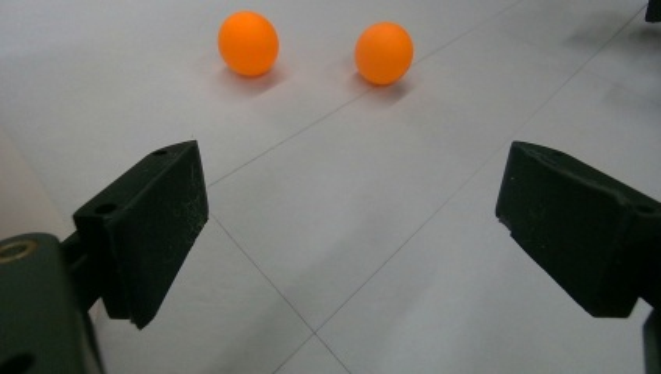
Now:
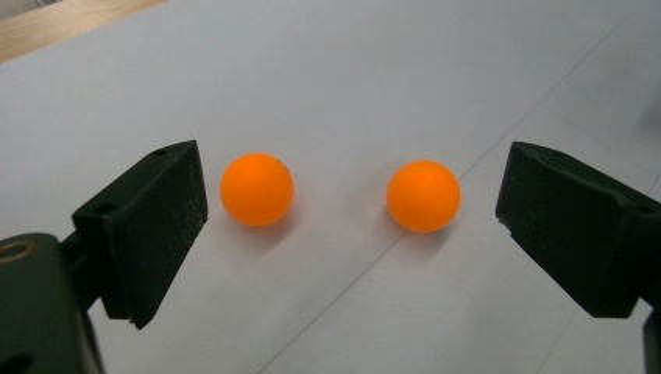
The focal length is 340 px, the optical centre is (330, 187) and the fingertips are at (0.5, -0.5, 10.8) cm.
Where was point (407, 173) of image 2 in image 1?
[371, 32]
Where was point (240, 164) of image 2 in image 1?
[236, 19]
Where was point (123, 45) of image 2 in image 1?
out of view
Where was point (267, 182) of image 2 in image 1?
[258, 36]
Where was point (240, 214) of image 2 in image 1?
[236, 62]
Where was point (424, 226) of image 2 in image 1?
[386, 77]
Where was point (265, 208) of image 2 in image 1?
[256, 57]
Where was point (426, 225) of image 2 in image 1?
[387, 76]
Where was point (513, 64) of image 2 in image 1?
out of view
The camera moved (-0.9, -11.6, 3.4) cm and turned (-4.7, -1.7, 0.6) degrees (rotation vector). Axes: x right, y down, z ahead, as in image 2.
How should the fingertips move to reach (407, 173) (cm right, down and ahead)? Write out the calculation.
In image 1: (371, 32)
Lens distortion: small
Without the rotation = (371, 32) rotated by (4.7, 1.7, -0.6) degrees = (381, -4)
Disparity in y = -4 - 173 = -177 px
Pixels from centre = -4 - 187 = -191 px
Depth = (focal length * move down - pixels from centre * move ahead) / disparity = (340 * (-11.6) - (-191) * 3.4) / (-177) = (-3944 - (-649.4)) / (-177) = -3294.6 / (-177) = 18.6 cm
Right of the camera = (x - centre x) * depth / focal length = (407 - 330) * 18.6 / 340 = 4.2 cm
Down from the camera = (y - centre y) * depth / focal length = (173 - 187) * 18.6 / 340 = -0.8 cm
From the fingertips = (right, down, depth) - fingertips = (4.2, -0.8, 18.6) - (0.5, -0.5, 10.8) = (3.7, -0.3, 7.8) cm
Between the fingers? no
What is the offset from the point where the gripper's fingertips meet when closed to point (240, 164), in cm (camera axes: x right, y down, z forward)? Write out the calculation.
In image 1: (236, 19)
Lens distortion: small
Without the rotation = (236, 19) rotated by (4.7, 1.7, -0.6) degrees = (241, -15)
Disparity in y = -15 - 164 = -179 px
Pixels from centre = -15 - 187 = -202 px
Depth = (focal length * move down - pixels from centre * move ahead) / disparity = (340 * (-11.6) - (-202) * 3.4) / (-179) = (-3944 - (-686.8)) / (-179) = -3257.2 / (-179) = 18.2 cm
Right of the camera = (x - centre x) * depth / focal length = (240 - 330) * 18.2 / 340 = -4.8 cm
Down from the camera = (y - centre y) * depth / focal length = (164 - 187) * 18.2 / 340 = -1.2 cm
From the fingertips = (right, down, depth) - fingertips = (-4.8, -1.2, 18.2) - (0.5, -0.5, 10.8) = (-5.3, -0.7, 7.4) cm
Between the fingers? no
